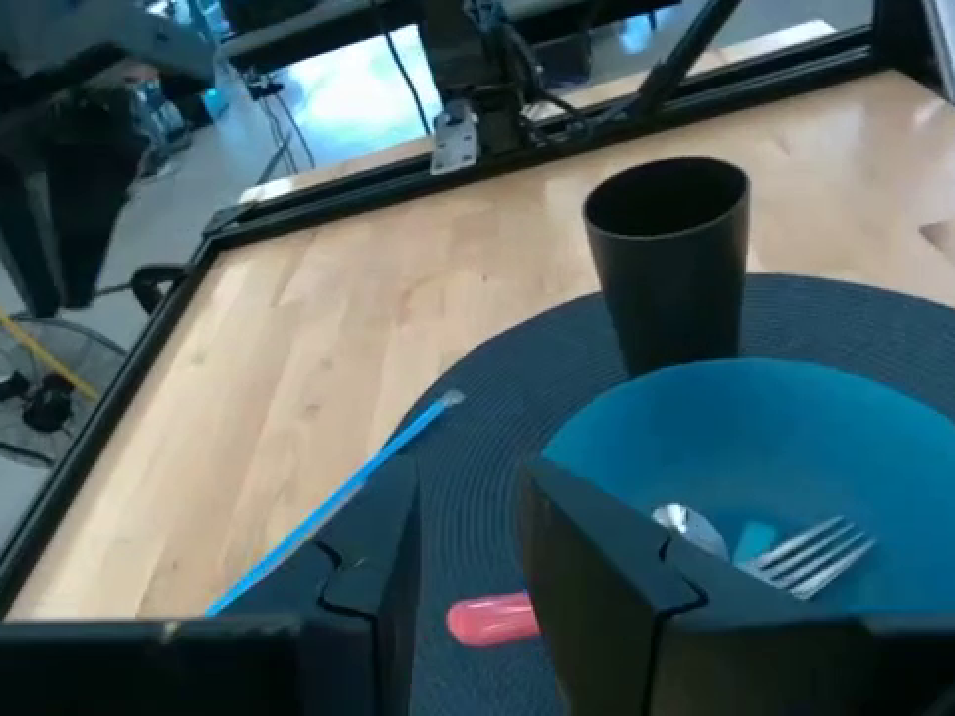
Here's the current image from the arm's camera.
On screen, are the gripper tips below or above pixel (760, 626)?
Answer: above
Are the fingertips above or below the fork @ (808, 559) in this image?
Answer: above
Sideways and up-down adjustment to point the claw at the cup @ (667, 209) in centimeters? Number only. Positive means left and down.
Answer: (-12.9, -1.7)
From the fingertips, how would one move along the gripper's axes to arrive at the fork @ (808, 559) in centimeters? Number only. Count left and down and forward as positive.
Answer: (-16.5, 11.8, 13.5)
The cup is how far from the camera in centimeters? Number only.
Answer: 33.8
